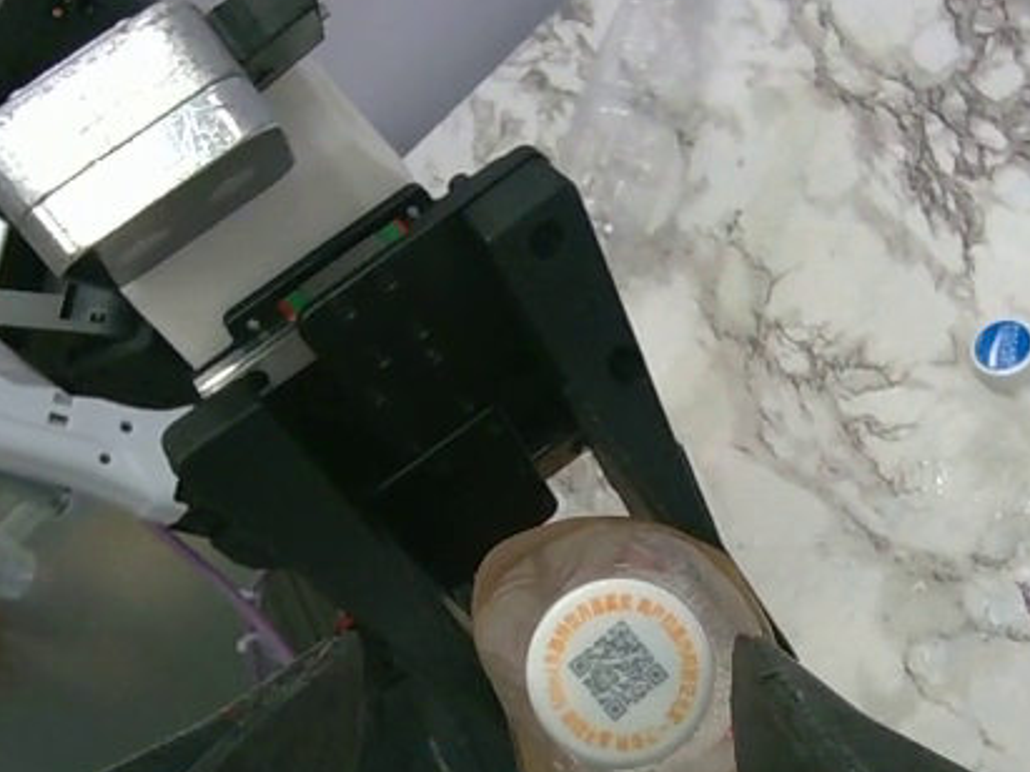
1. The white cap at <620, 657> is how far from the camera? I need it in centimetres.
15.2 centimetres
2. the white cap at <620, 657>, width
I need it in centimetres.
2.9 centimetres
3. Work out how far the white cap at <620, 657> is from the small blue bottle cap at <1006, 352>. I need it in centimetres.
35.8 centimetres
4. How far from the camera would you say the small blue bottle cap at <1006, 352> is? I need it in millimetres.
441 millimetres
